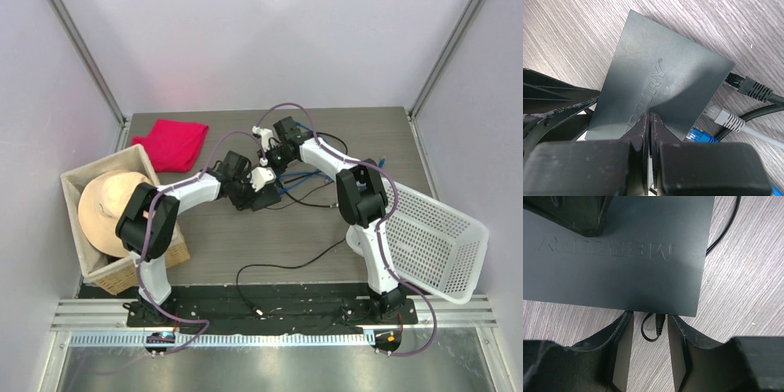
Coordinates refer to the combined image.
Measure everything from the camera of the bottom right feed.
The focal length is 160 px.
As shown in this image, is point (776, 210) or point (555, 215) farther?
point (776, 210)

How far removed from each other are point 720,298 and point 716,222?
0.218ft

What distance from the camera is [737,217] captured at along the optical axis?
0.426ft

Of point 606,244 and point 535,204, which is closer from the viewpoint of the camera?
point 535,204

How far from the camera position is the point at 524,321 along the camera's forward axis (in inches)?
6.91

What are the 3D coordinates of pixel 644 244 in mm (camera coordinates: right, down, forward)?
(-7, -37, 117)

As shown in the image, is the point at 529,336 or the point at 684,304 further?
the point at 529,336

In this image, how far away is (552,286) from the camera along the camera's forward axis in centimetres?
13.2

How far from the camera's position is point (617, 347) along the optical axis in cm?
7.8

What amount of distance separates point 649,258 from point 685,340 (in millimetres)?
66

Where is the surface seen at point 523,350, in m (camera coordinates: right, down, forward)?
(-0.027, 0.011, 0.033)

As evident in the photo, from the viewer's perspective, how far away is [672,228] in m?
0.11

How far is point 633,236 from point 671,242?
2.8 centimetres

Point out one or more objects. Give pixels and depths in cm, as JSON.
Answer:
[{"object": "small black barrel plug", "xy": [660, 323], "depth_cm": 14.4}, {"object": "switch", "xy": [617, 269], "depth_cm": 12.4}]

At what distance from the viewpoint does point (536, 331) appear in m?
0.18

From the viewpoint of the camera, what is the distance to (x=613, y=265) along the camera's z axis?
123 mm

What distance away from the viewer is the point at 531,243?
0.406ft

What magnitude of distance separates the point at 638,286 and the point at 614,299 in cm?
2.3
